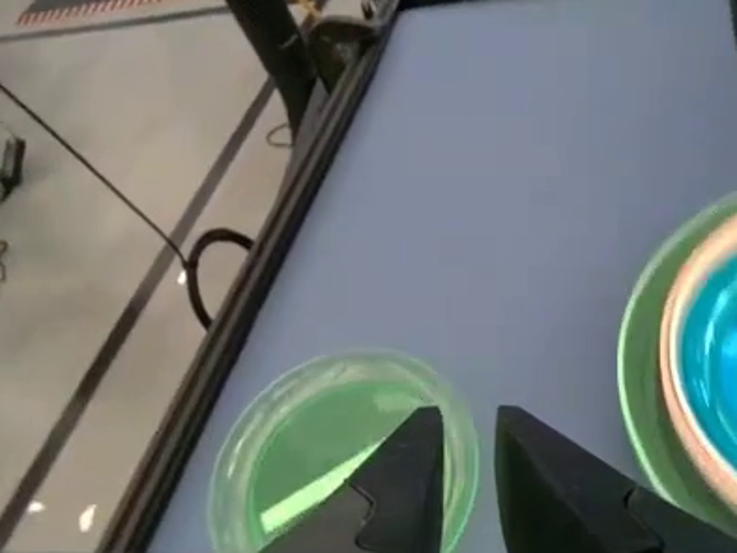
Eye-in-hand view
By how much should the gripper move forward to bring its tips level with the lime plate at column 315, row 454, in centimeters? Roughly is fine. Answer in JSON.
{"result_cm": 22}

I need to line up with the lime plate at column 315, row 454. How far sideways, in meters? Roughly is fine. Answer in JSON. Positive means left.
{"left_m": 0.07}

